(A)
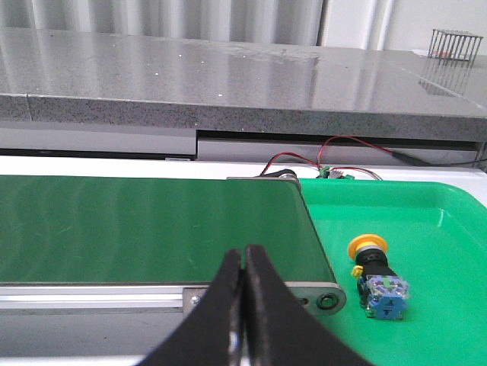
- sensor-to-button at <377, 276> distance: 33.0 cm
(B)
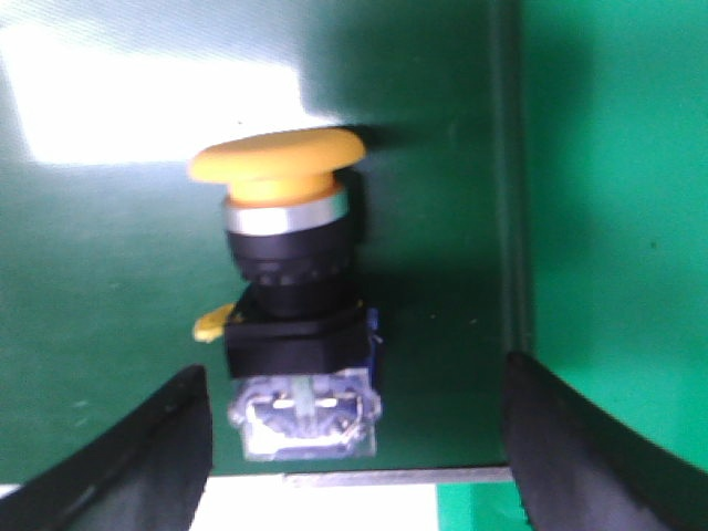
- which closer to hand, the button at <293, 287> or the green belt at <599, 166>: the button
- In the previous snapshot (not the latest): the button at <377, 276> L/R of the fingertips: right
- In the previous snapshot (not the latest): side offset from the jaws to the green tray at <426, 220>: right 22.2 cm
